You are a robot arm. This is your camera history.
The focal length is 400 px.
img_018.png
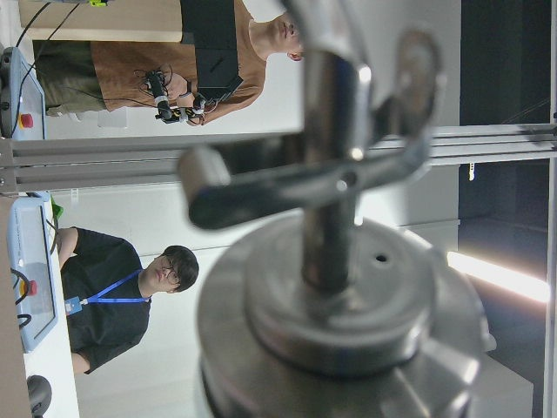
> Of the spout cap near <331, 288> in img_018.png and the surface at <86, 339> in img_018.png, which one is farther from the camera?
The surface at <86, 339> in img_018.png.
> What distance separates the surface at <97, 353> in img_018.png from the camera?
63.6 inches.
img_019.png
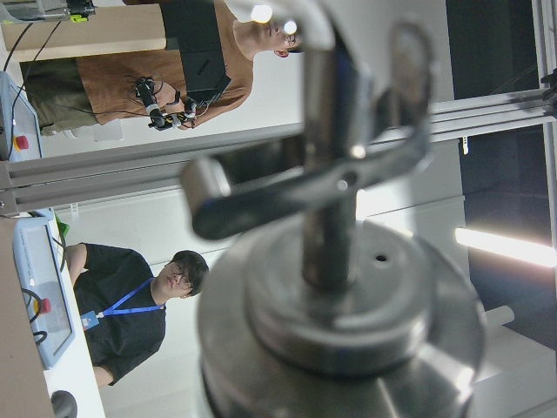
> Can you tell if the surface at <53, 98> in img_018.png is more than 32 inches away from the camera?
Yes.
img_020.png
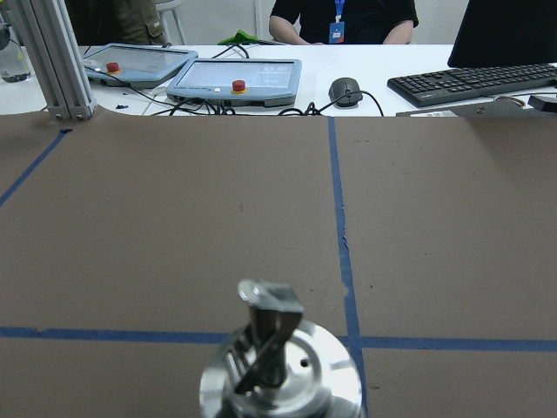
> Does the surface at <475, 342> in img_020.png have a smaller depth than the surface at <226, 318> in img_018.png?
No.
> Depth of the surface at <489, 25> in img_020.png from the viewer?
25.5 inches.
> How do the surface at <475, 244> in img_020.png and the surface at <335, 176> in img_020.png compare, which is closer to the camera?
The surface at <475, 244> in img_020.png.
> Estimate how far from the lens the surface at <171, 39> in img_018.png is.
46.1 inches.
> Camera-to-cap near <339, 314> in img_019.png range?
5.1 inches.
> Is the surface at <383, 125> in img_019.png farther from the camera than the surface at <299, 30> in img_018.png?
Yes.
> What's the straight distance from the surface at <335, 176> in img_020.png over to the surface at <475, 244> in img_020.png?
7.1 inches.
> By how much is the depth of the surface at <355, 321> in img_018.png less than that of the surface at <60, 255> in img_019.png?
37.6 inches.
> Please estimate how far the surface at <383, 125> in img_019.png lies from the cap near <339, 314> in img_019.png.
3.2 inches.
